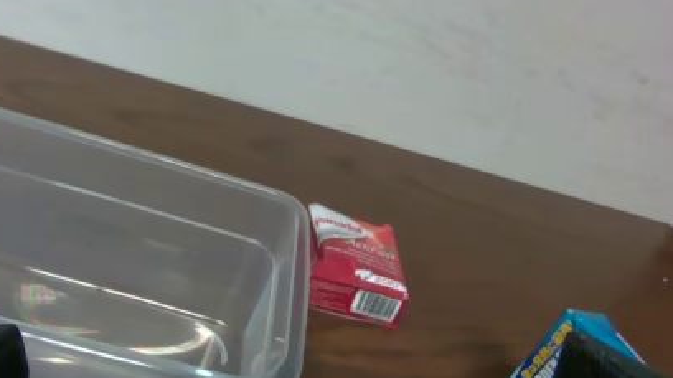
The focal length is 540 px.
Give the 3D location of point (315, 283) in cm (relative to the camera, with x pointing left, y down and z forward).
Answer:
(1.4, 6.2, 35.5)

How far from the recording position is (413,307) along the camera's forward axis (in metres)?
0.41

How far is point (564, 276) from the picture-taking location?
1.711 ft

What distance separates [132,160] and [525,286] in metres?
0.36

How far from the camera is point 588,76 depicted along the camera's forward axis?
24.03 inches

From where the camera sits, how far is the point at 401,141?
25.18 inches

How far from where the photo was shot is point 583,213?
66.2 centimetres

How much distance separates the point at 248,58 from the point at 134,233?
0.34m

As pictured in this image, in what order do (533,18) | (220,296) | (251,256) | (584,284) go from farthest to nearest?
1. (533,18)
2. (584,284)
3. (220,296)
4. (251,256)

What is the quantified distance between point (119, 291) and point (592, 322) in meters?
0.26

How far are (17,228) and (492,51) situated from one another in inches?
19.35

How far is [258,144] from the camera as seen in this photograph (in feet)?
1.75

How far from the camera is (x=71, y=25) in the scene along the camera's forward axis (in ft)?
1.80

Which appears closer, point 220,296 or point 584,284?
point 220,296

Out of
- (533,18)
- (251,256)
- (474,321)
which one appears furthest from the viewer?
(533,18)

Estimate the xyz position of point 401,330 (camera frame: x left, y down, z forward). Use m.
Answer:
(-0.044, 0.098, 0.379)

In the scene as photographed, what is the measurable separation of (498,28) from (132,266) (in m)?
0.45

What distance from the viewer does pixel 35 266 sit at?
11.88 inches

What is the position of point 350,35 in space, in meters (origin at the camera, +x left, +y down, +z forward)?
(-0.014, -0.164, 0.572)

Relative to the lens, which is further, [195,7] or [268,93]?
[268,93]

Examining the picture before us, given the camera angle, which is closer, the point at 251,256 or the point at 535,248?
the point at 251,256

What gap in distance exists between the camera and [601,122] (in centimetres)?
64.1

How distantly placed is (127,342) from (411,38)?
427mm
